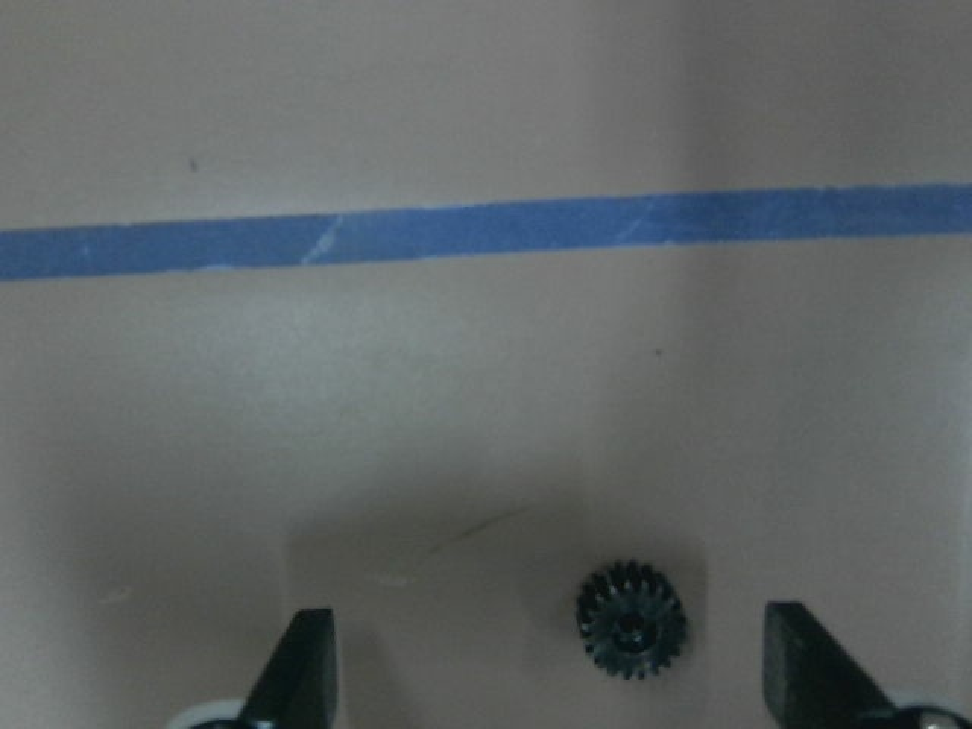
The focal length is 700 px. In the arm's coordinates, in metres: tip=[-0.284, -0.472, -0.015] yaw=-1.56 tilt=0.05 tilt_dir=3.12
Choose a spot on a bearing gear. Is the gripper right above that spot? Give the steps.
Bearing gear: at (629, 618)
Spot straight below the gripper: (544, 619)
Gap right in the image ~ 0.017 m
Gap up in the image ~ 0.007 m
Image right, in the arm's axes = (cos(yaw), sin(yaw)) = (cos(-1.56), sin(-1.56)) = (0.011, -1.000)
Image up, in the arm's axes = (-sin(yaw), cos(yaw)) = (1.000, 0.011)
Move = gap right * image right + gap up * image up = 0.017 * (0.011, -1.000) + 0.007 * (1.000, 0.011) = (0.007, -0.017) m
New position = tip + move = (-0.284, -0.472) + (0.007, -0.017) = (-0.277, -0.489) m
Length of the move = sqrt(0.007**2 + (-0.017)**2) = 0.018 m
Lined up (within 0.02 m)? 0.018 < 0.02, so yes
